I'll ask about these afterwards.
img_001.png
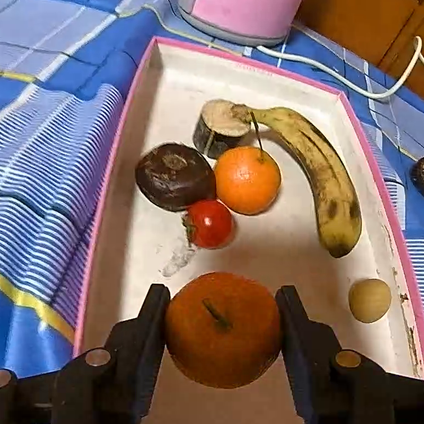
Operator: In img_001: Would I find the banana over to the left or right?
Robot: Right.
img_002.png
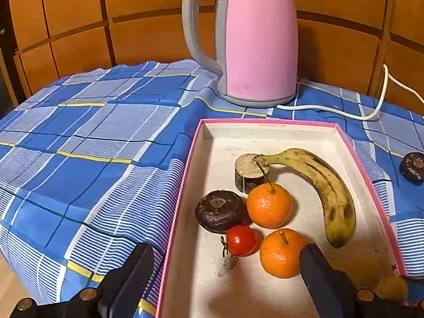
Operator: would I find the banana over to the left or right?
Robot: Right.
